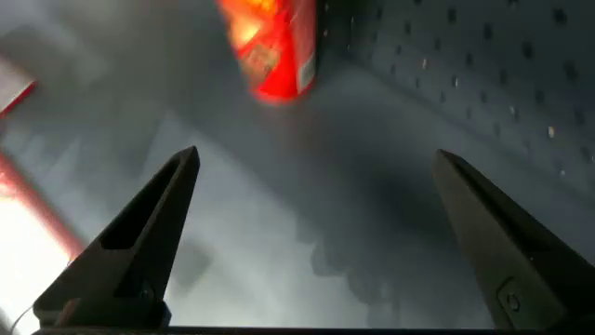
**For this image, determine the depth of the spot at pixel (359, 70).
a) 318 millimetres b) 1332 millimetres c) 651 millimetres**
a) 318 millimetres

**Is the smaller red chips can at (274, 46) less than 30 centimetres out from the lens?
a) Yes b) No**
a) Yes

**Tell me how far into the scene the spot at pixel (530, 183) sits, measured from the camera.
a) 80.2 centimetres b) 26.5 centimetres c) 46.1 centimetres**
b) 26.5 centimetres

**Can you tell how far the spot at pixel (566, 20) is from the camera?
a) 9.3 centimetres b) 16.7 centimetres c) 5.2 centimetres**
b) 16.7 centimetres

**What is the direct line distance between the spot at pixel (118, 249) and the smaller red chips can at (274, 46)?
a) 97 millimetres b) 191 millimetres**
b) 191 millimetres

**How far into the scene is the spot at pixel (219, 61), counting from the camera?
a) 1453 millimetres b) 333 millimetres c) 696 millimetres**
b) 333 millimetres

